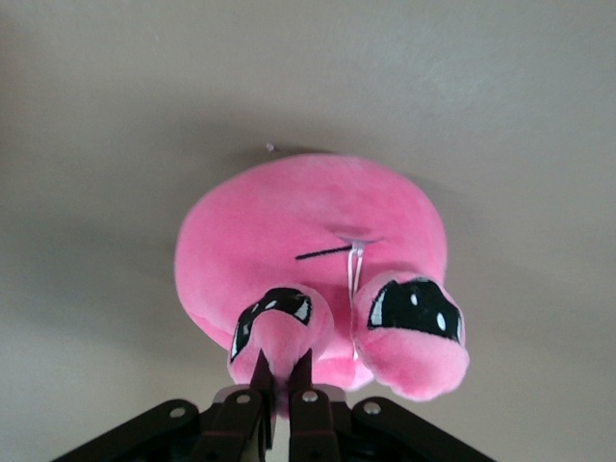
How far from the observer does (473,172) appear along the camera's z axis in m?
0.308

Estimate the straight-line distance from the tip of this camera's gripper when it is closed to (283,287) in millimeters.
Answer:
35

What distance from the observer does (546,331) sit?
34.8 cm

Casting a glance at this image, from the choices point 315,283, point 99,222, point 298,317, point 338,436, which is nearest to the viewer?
point 338,436

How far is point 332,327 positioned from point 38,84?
0.340 meters

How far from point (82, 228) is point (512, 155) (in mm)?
398

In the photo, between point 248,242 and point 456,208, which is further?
point 456,208

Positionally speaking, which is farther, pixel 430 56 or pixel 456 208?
pixel 456 208

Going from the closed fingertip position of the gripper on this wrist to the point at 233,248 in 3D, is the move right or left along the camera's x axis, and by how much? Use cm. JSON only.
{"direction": "left", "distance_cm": 3.9}

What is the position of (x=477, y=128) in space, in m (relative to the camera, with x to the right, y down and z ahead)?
(0.134, -0.083, 0.296)

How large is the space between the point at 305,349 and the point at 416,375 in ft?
0.148

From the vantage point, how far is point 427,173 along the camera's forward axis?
0.312 m

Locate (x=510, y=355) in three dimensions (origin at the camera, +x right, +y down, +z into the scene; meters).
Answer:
(0.195, 0.120, 0.360)

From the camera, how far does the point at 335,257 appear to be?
0.212m

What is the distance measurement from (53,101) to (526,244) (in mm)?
435

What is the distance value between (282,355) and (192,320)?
0.278 metres

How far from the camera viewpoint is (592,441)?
0.383 metres

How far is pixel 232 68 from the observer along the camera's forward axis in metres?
0.301

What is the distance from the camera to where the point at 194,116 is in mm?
317

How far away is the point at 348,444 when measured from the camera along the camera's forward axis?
0.107 m

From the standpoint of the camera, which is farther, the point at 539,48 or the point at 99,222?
the point at 99,222

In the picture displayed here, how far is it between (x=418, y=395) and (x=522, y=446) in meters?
0.345

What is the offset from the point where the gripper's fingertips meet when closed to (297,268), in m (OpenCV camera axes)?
(0.004, -0.039, 0.050)

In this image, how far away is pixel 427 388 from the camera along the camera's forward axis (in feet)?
0.487

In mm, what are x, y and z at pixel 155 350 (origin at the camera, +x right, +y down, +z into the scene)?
(-169, 129, 404)

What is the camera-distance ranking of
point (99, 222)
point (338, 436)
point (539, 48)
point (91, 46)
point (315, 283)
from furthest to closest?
point (99, 222) → point (91, 46) → point (539, 48) → point (315, 283) → point (338, 436)

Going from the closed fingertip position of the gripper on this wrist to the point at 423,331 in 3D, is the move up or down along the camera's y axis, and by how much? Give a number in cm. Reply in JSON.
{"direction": "up", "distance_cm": 1.9}
